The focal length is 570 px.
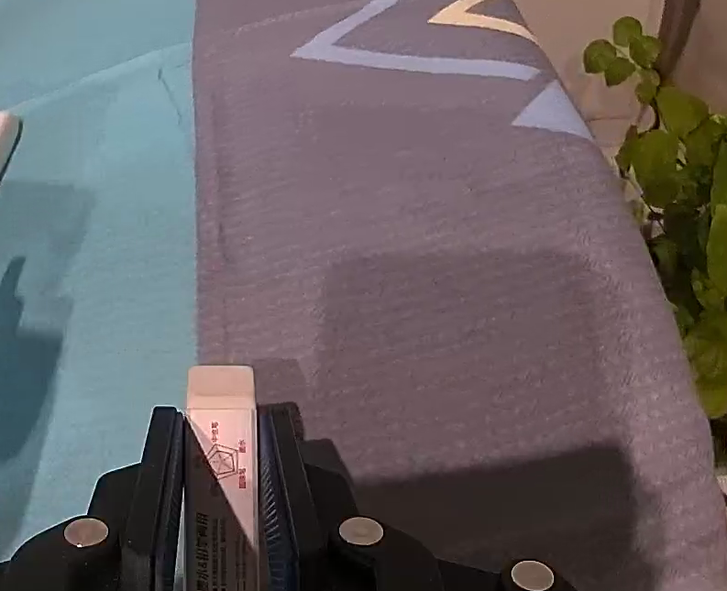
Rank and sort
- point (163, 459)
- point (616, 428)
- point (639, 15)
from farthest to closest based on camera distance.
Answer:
point (639, 15)
point (616, 428)
point (163, 459)

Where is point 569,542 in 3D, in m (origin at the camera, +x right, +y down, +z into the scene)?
(0.058, 0.063, 0.132)

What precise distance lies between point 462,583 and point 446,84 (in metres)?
0.19

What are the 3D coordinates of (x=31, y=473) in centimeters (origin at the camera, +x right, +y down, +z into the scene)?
(-10.4, 6.0, 15.3)

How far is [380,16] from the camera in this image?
0.25 m

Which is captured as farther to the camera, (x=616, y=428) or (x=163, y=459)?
(x=616, y=428)

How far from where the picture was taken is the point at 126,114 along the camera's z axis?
0.23 m

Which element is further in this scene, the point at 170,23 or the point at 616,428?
the point at 170,23

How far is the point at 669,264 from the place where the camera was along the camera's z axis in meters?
0.43

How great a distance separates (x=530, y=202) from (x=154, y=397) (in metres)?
0.14

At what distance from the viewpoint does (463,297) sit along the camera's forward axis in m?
0.17

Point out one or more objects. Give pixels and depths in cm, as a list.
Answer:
- eraser [222,505]: 10.6 cm

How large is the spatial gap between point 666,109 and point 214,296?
17.78 inches

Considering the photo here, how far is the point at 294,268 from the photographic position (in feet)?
0.60

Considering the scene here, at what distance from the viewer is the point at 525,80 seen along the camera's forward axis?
21.5cm

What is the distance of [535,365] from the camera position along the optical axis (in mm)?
159

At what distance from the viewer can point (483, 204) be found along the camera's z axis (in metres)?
0.19

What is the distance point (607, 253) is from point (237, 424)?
0.13m
